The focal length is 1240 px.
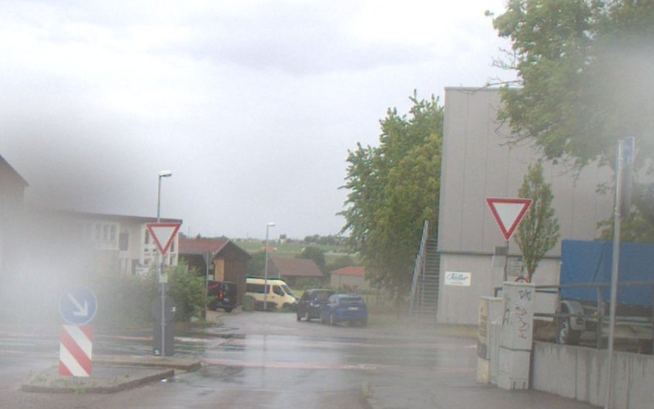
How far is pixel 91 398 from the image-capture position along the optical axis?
16.7 metres

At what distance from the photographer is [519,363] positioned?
63.4 feet

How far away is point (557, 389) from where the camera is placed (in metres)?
18.3

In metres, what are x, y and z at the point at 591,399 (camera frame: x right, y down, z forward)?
(3.48, 2.47, 16.80)

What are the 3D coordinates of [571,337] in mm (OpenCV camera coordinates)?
(3709, 1951, 19437)

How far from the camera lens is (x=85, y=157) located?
28.2m

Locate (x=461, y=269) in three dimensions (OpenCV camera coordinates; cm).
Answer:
(633, 300, 6028)

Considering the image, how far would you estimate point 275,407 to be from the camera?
1655 cm

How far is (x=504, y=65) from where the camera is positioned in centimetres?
2626

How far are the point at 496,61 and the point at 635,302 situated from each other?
28.4 ft

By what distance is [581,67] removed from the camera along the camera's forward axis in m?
22.6

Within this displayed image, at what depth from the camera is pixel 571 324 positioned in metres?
19.5

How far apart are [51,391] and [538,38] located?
13.1 metres

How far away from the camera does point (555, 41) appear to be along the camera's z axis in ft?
73.8

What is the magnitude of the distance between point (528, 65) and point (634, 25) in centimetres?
191
